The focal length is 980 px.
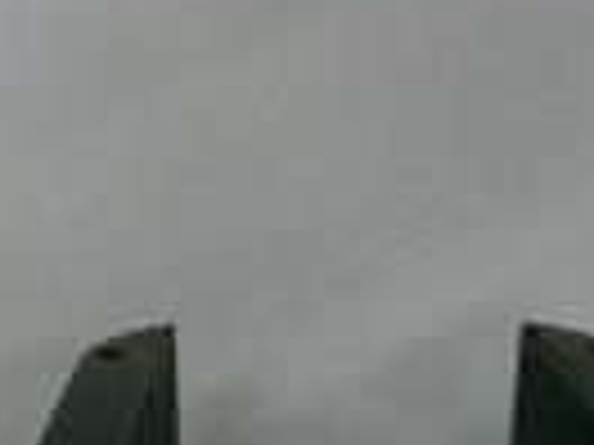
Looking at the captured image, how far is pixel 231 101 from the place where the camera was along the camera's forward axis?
14.0cm

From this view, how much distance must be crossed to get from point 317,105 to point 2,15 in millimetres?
48

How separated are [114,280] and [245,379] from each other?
0.02 meters

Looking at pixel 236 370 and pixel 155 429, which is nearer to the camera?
pixel 155 429

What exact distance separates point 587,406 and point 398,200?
0.190 feet

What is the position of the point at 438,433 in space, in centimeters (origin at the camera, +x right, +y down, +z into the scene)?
(1.8, 2.7, 12.1)

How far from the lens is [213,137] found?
0.452 ft

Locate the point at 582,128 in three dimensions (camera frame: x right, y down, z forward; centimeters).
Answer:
(3.9, -1.3, 13.8)

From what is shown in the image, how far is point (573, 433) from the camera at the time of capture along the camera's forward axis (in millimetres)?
83

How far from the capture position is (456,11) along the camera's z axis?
0.474 ft

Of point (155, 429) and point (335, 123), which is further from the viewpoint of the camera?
point (335, 123)

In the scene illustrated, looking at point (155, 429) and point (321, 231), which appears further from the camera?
point (321, 231)

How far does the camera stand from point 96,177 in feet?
0.44

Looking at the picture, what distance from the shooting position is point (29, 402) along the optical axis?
123mm

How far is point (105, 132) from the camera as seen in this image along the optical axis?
138 millimetres

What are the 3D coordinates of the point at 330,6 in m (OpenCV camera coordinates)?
(0.005, -0.030, 0.144)

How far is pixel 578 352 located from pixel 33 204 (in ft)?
0.26

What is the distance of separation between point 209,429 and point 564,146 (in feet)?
0.20

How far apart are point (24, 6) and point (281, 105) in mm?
40

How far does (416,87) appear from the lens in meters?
0.14

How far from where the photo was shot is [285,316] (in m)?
0.13
